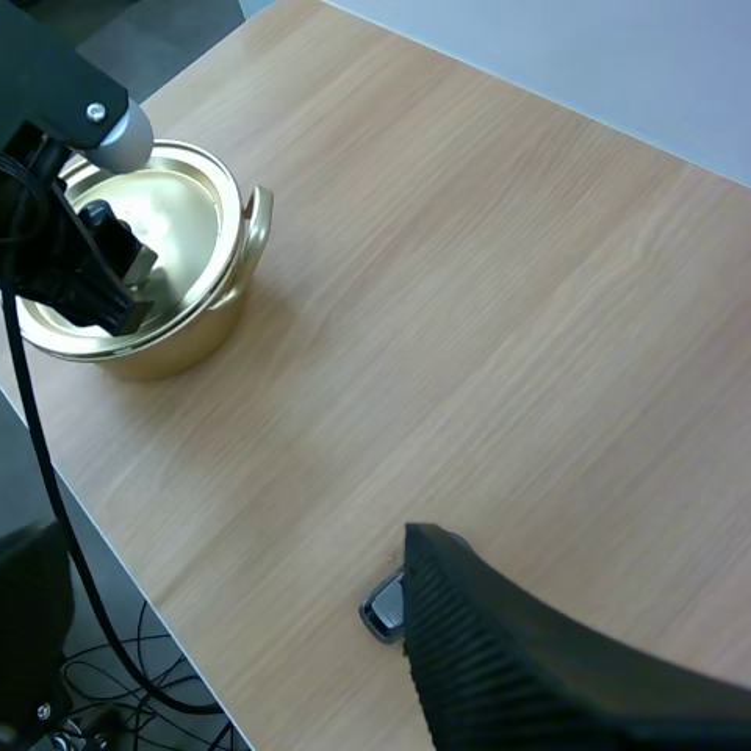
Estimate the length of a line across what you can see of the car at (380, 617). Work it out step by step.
True size: about 2.9 cm
Edge pixels: (380, 642), (381, 582)
Size in the image = sqrt((381 - 380)^2 + (642 - 582)^2) = 60 px
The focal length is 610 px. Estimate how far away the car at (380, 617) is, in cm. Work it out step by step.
Distance = focal length * true size / size in the image = 610 * 2.9 / 60 = 29.5 cm
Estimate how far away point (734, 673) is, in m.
0.275
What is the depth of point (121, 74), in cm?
180.9
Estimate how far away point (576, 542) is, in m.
0.315
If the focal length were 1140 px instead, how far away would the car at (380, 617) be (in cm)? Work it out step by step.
Distance = focal length * true size / size in the image = 1140 * 2.9 / 60 = 55.1 cm
